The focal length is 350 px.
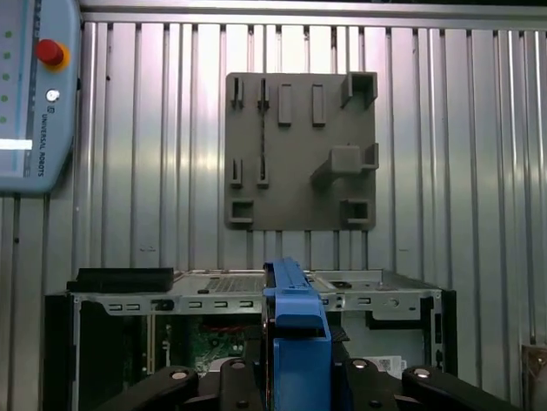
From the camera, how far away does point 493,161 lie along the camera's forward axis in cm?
49.8

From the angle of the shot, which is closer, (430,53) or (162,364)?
(162,364)

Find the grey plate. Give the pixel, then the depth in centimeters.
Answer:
(298, 153), 47.6 centimeters

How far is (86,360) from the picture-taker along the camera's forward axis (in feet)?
1.018

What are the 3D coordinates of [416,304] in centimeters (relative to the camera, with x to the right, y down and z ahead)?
(12.8, 8.8, 30.6)

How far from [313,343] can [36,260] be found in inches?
18.79

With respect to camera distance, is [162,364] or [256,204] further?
[256,204]

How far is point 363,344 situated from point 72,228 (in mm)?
401

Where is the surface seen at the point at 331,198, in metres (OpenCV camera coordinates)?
(0.080, -0.009, 0.476)

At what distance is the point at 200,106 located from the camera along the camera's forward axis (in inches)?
19.09

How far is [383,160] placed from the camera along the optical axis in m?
0.491

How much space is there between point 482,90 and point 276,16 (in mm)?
319

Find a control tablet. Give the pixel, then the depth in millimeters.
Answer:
(33, 93), 441 millimeters

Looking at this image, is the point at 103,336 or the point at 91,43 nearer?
the point at 103,336

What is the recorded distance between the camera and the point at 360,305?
0.998 ft

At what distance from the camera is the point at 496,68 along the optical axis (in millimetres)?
509

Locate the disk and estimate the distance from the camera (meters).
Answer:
(290,293), 0.146 meters

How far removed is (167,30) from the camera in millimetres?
494

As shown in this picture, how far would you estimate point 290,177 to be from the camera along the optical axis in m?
0.475

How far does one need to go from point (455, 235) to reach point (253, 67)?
0.373 m
